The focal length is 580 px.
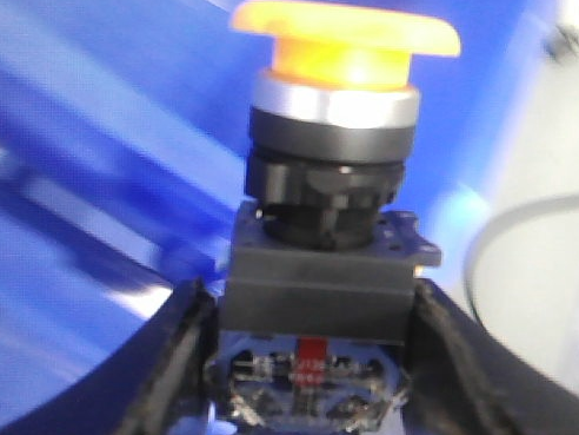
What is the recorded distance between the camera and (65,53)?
0.524 feet

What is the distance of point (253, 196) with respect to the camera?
0.100 meters

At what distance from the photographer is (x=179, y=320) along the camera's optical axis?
97 mm

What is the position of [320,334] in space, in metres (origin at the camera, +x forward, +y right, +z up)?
(0.100, 0.005, -0.020)

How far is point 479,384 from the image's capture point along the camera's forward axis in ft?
0.249

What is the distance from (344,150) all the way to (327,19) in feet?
0.067

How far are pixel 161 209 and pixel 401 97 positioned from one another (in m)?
0.160

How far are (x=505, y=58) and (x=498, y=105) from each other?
0.88 inches

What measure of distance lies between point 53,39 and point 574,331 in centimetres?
52.1

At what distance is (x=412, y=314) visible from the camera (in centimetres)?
10.1

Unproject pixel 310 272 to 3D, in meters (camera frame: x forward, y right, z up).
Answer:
(0.098, 0.003, -0.009)

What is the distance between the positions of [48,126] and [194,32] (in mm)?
204

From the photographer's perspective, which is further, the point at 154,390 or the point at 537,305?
the point at 537,305

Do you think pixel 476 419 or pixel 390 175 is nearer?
pixel 476 419

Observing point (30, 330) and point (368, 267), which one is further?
point (30, 330)

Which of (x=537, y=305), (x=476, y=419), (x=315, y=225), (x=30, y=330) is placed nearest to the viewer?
(x=476, y=419)

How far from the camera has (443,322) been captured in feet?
0.304

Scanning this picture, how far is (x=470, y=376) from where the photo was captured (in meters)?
0.078

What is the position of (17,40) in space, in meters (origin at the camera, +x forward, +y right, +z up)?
(0.155, -0.073, 0.047)

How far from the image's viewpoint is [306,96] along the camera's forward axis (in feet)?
0.293

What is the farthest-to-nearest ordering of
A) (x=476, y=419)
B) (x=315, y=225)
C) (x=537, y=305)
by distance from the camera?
(x=537, y=305)
(x=315, y=225)
(x=476, y=419)

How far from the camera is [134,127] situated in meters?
0.163

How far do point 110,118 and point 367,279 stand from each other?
0.316ft
